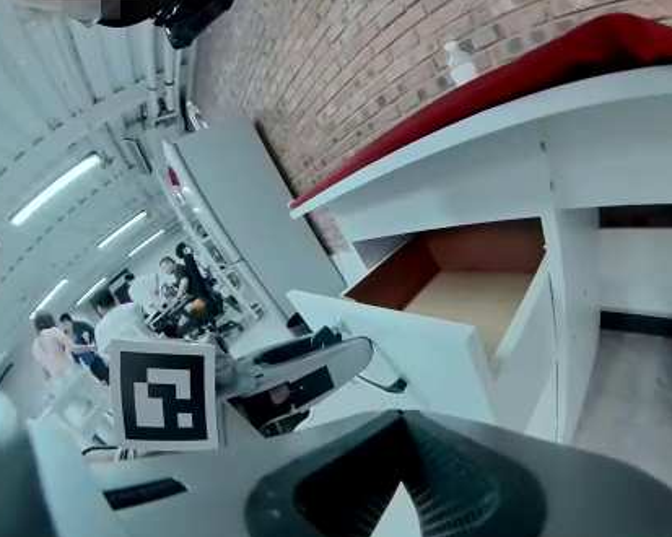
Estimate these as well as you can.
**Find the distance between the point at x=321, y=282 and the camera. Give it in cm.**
Looks like 178.6 cm.

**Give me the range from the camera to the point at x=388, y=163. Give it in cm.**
Roughly 18.1 cm.

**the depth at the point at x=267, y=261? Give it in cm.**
It's roughly 160.9 cm from the lens.

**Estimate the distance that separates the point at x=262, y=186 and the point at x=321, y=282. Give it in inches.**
Around 29.3 in.

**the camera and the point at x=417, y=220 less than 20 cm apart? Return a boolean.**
False

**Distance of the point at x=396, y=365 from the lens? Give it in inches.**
Maybe 7.7 in.

